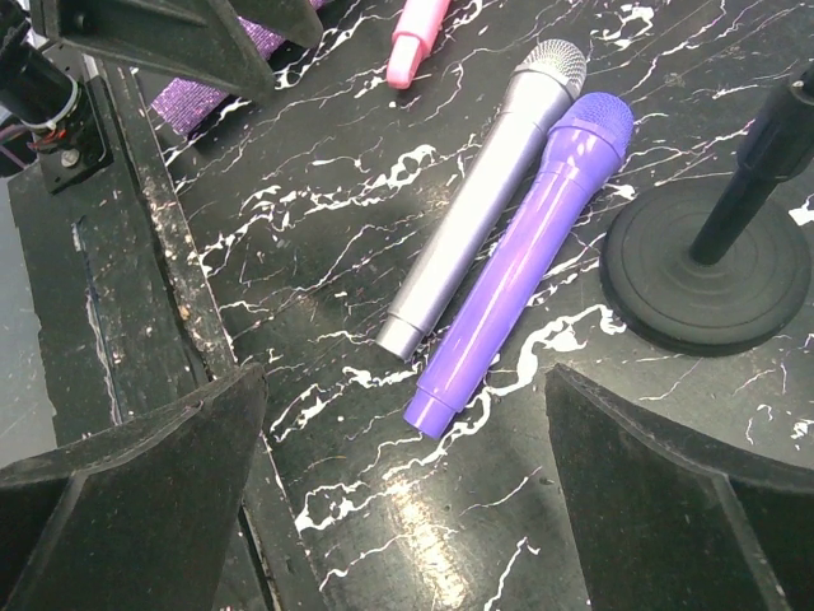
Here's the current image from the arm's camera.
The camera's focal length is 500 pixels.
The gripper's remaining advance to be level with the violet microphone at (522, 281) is 11.9 cm.
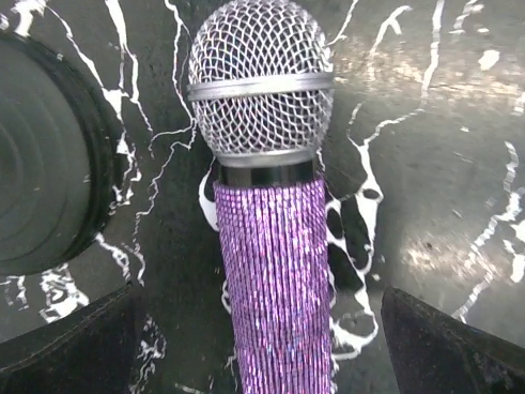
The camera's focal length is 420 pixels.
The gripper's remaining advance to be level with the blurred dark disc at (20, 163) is 5.7 cm.
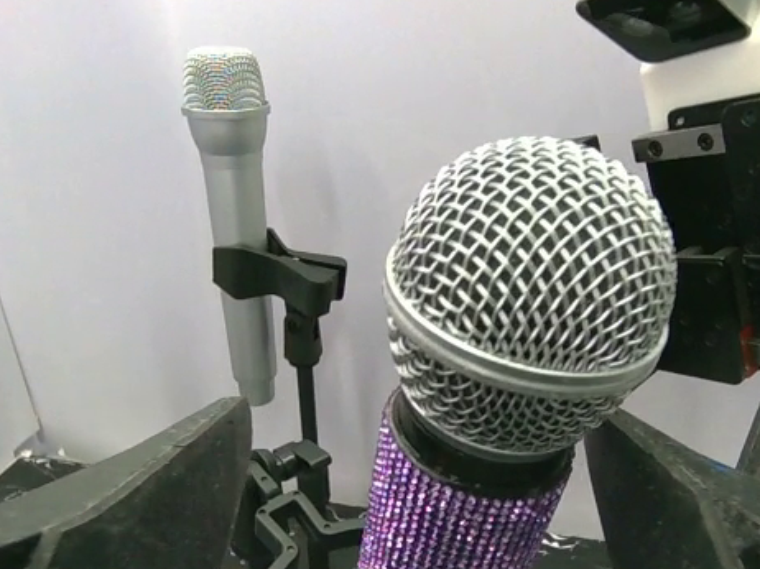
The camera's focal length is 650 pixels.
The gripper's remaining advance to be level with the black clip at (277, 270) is 20.9 cm.
